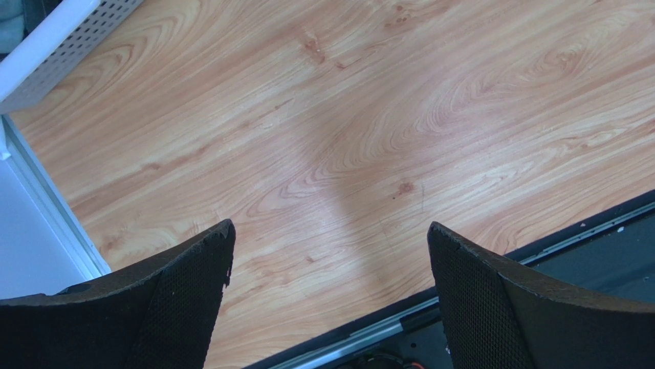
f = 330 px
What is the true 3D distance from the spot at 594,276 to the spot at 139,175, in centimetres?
51.2 cm
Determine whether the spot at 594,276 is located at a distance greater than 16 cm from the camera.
yes
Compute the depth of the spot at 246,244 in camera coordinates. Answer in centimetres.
37.2 cm
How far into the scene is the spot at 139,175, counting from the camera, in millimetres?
362 mm
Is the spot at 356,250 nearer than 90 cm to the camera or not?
yes
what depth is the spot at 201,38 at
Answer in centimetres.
33.3 cm
